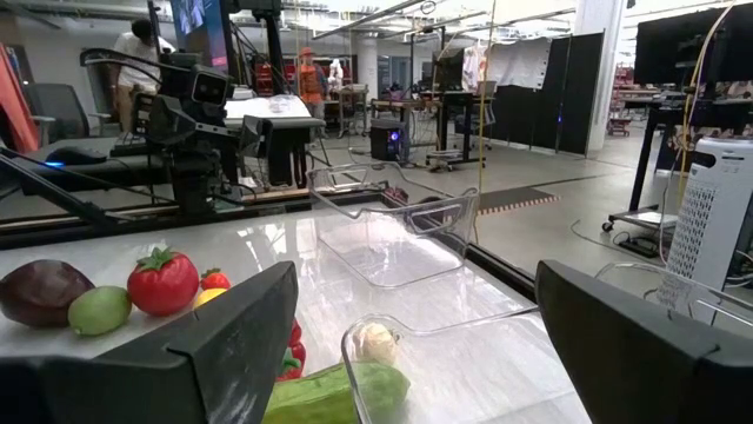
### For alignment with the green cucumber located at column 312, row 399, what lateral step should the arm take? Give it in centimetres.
5.8 centimetres left

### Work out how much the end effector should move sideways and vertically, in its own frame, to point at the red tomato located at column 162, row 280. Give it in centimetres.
23.8 centimetres left; 14.7 centimetres down

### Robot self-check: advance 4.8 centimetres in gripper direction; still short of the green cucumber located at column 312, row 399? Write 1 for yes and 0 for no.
1

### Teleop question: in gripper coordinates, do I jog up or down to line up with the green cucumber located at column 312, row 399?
down

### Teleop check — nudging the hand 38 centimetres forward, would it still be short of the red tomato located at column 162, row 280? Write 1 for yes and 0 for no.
0

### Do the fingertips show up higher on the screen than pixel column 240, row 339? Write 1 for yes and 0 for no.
1

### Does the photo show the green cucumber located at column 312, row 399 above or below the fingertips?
below

